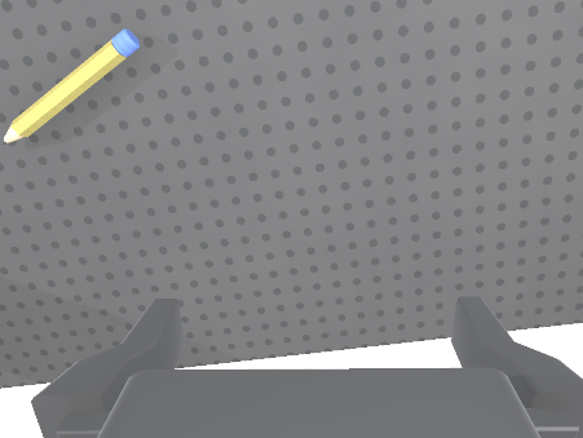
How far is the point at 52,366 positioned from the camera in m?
0.317

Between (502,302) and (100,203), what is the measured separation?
25.2cm

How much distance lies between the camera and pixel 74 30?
0.234 metres

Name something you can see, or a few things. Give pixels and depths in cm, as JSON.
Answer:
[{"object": "pencil", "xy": [73, 85], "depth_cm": 23.5}]

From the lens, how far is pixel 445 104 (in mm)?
235

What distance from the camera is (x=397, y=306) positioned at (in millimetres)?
284

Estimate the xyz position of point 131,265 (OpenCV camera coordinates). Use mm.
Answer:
(-98, 29, 283)

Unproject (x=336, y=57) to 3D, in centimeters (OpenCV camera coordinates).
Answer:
(2.3, -8.1, 23.0)

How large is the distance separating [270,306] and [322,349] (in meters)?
0.047

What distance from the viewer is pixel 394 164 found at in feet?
0.817

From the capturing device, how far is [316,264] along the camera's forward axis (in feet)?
0.904

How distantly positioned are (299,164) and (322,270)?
6.8 centimetres

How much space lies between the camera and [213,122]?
9.71 inches

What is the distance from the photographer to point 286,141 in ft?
0.814
